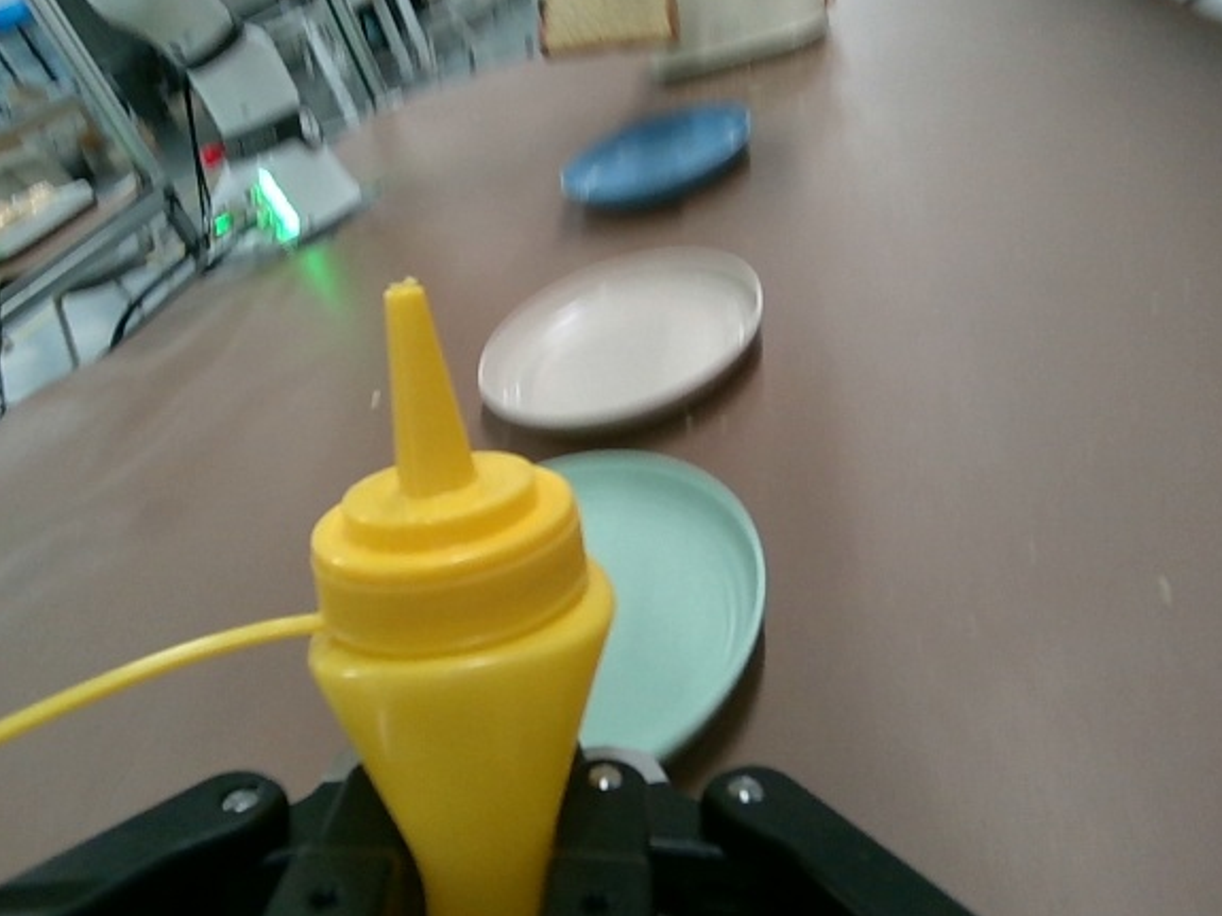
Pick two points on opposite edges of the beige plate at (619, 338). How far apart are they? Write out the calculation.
Real span ≈ 19.6 cm
Edges: (476, 381), (764, 309)
Apparent span = √((764 − 476)² + (381 − 309)²) = 297 px
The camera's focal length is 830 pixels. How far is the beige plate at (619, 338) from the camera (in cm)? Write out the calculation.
Depth = focal length × real span / apparent span = 830 × 19.6 / 297 = 54.8 cm
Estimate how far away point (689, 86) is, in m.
1.06
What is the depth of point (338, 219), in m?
1.11
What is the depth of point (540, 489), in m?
0.11
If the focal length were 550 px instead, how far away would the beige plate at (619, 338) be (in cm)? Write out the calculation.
Depth = focal length × real span / apparent span = 550 × 19.6 / 297 = 36.3 cm
